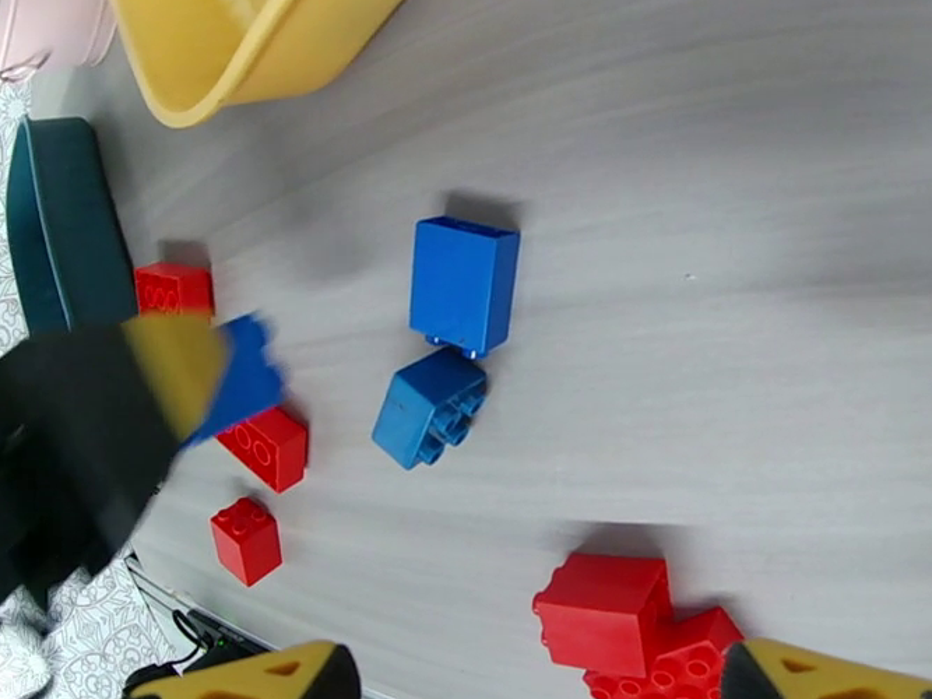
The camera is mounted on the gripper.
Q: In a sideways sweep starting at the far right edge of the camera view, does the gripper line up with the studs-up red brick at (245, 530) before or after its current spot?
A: After
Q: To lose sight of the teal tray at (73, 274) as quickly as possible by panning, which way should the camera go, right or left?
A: Right
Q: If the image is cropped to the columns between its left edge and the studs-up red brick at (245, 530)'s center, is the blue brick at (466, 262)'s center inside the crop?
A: No
